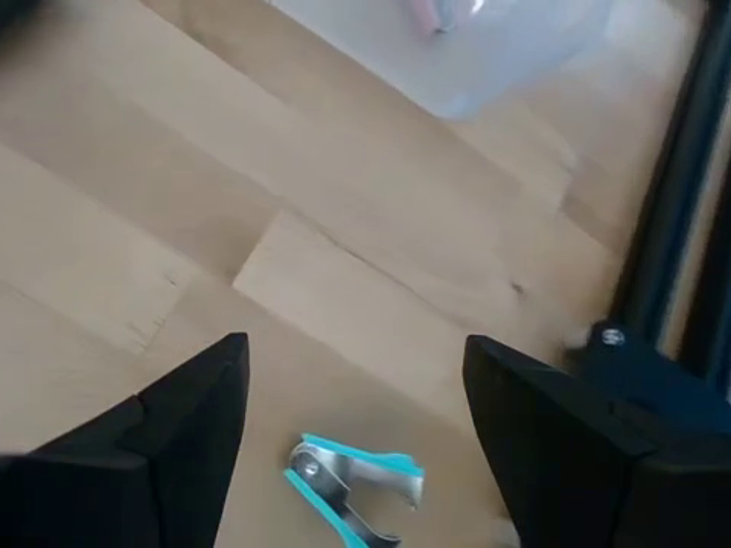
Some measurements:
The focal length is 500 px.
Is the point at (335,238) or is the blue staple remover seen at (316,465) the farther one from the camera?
point at (335,238)

